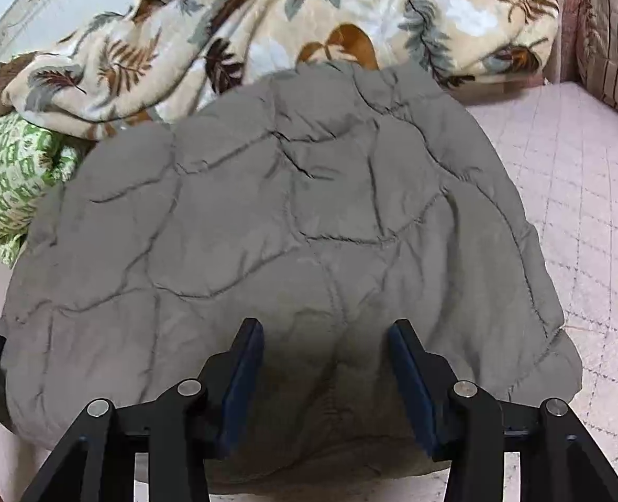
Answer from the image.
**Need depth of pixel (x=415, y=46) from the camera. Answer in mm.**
303 mm

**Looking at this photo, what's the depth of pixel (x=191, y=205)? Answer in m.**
0.205 m

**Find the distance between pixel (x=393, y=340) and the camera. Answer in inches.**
4.3 in

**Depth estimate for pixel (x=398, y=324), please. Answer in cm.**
11.0 cm

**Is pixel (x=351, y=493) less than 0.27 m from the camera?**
Yes

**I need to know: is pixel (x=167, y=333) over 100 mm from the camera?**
Yes

